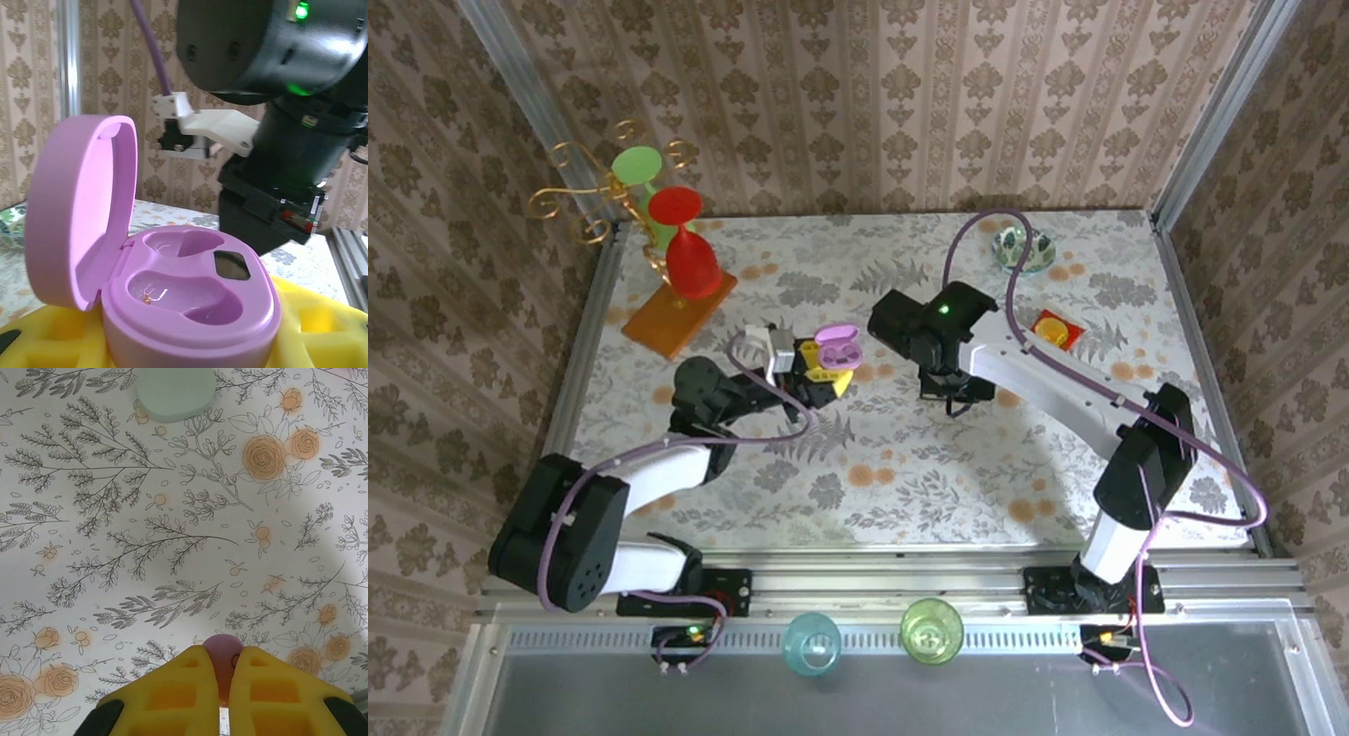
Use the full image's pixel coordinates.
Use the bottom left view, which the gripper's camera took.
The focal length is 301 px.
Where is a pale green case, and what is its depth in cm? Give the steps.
Location: (175, 389)
Edges: (137, 395), (214, 395)
Apparent size = 214 − 137 = 77 px
Actual size ≈ 5.6 cm
Depth = focal length × actual size / apparent size = 301 × 5.6 / 77 = 21.9 cm
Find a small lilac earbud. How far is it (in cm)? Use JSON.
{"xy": [223, 648], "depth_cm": 8.8}
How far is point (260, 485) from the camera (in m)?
0.264
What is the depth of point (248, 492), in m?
0.263
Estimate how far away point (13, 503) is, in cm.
22.4
